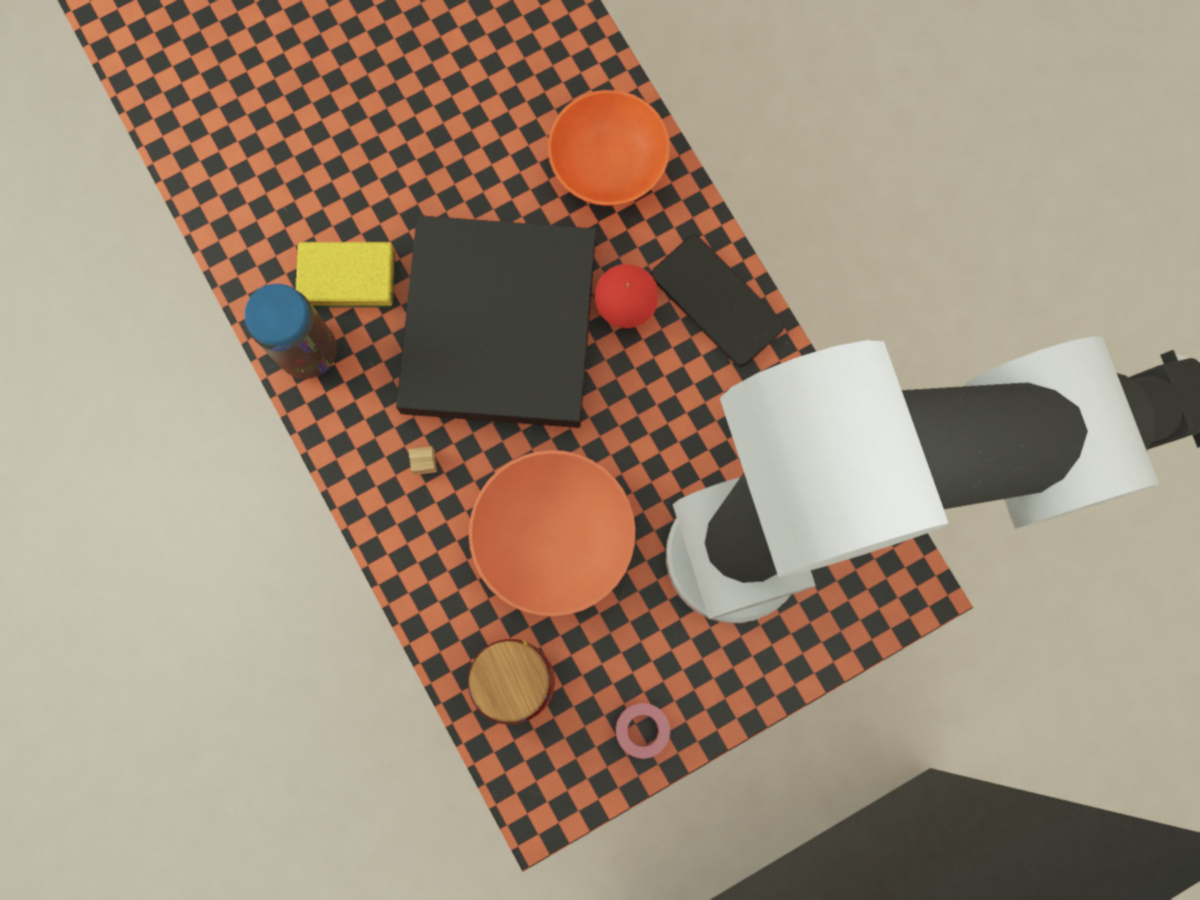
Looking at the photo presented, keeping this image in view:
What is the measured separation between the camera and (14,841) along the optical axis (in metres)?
2.03

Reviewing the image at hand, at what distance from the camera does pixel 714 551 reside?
46.39 inches

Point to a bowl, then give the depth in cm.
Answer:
(552,533), 138.1 cm

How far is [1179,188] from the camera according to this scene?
222.9 centimetres

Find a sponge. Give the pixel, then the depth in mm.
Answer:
[346,274], 1408 mm

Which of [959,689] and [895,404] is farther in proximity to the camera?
[959,689]

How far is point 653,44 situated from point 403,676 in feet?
3.79

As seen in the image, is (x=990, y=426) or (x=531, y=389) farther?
(x=531, y=389)

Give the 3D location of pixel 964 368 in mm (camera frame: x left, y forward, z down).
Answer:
(-604, 2172, -135)

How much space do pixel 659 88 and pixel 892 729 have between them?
1139 mm

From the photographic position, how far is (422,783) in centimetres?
205.1

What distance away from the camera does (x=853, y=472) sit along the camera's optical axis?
75.3 centimetres

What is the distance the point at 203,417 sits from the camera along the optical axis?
2.15 meters

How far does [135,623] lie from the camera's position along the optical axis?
2095mm

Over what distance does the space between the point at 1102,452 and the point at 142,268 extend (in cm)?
172.0

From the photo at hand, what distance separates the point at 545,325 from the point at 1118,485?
643 millimetres

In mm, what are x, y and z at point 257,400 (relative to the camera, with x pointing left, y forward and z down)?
(564, 2160, -82)

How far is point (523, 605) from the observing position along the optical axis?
4.370 ft

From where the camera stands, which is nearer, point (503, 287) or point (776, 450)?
point (776, 450)
